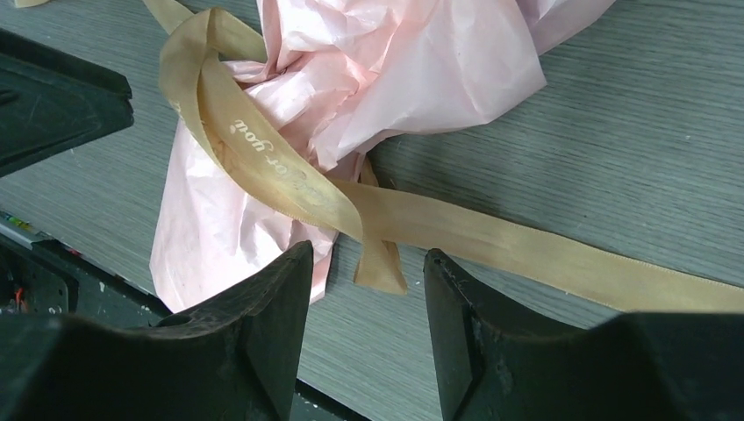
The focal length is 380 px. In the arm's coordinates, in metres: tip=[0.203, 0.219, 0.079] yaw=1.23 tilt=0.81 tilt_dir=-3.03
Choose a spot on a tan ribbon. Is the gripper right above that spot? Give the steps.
Tan ribbon: pixel (383, 217)
Spot straight below the gripper: (411, 227)
Offset right in the picture ≈ -0.012 m
Offset up in the picture ≈ 0.006 m
Picture right, in the arm's axes = (cos(yaw), sin(yaw)) = (cos(1.23), sin(1.23)) = (0.334, 0.942)
Picture up, in the arm's axes = (-sin(yaw), cos(yaw)) = (-0.942, 0.334)
Move = offset right × picture right + offset up × picture up = -0.012 × (0.334, 0.942) + 0.006 × (-0.942, 0.334) = (-0.010, -0.009) m
New position = tip + move = (0.203, 0.219) + (-0.010, -0.009) = (0.193, 0.210) m
Distance to move = √((-0.010)² + (-0.009)²) = 0.013 m
Lined up (within 0.02 m)? 0.013 < 0.02, so yes
